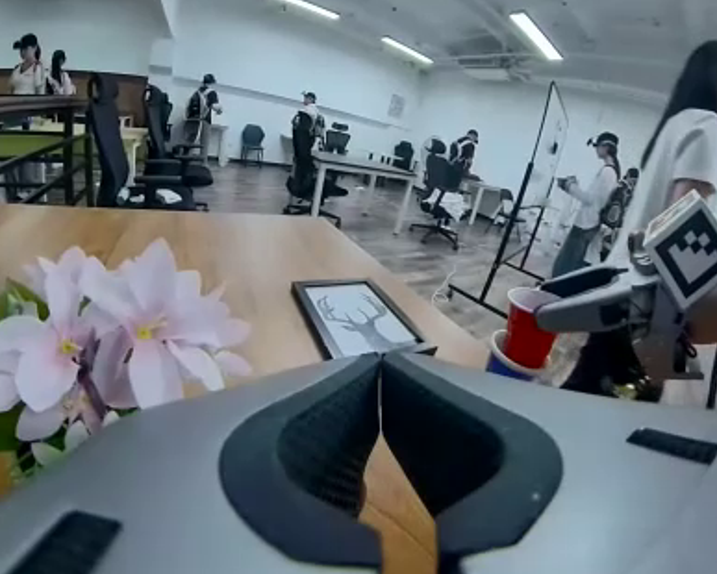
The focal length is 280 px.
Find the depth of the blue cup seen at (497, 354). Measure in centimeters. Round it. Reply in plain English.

The camera sees the blue cup seen at (497, 354) at a depth of 30 cm.

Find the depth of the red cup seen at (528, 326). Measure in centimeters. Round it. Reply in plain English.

The camera sees the red cup seen at (528, 326) at a depth of 27 cm.

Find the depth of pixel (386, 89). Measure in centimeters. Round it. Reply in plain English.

The camera sees pixel (386, 89) at a depth of 511 cm.

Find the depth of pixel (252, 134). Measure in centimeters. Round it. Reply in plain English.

The camera sees pixel (252, 134) at a depth of 468 cm.

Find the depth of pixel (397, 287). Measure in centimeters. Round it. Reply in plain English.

The camera sees pixel (397, 287) at a depth of 56 cm.

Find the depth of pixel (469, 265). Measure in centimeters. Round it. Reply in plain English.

The camera sees pixel (469, 265) at a depth of 295 cm.

